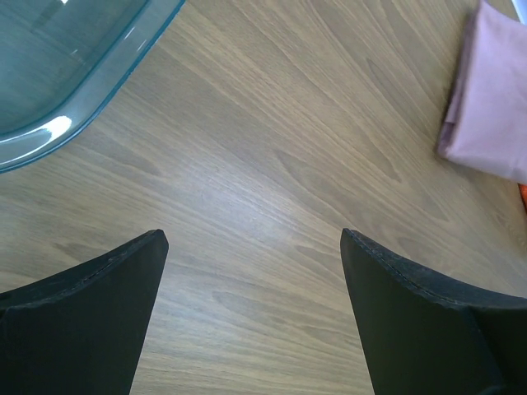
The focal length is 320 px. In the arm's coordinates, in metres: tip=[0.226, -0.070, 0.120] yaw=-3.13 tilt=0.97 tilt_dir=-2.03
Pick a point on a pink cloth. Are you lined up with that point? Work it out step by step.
Pink cloth: at (483, 132)
Where the gripper would land if lowered straight down: (175, 215)
Offset right in the picture ≈ 0.409 m
Offset up in the picture ≈ 0.090 m
Picture right, in the arm's axes = (cos(yaw), sin(yaw)) = (cos(-3.13), sin(-3.13)) = (-1.000, -0.012)
Picture up, in the arm's axes = (-sin(yaw), cos(yaw)) = (0.012, -1.000)
Move = offset right * picture right + offset up * picture up = 0.409 * (-1.000, -0.012) + 0.090 * (0.012, -1.000) = (-0.408, -0.095) m
Target = tip + move = (0.226, -0.070) + (-0.408, -0.095) = (-0.182, -0.165) m
Distance to move = sqrt((-0.408)^2 + (-0.095)^2) = 0.419 m
Lined up (within 0.02 m)? 0.419 >= 0.02, so no
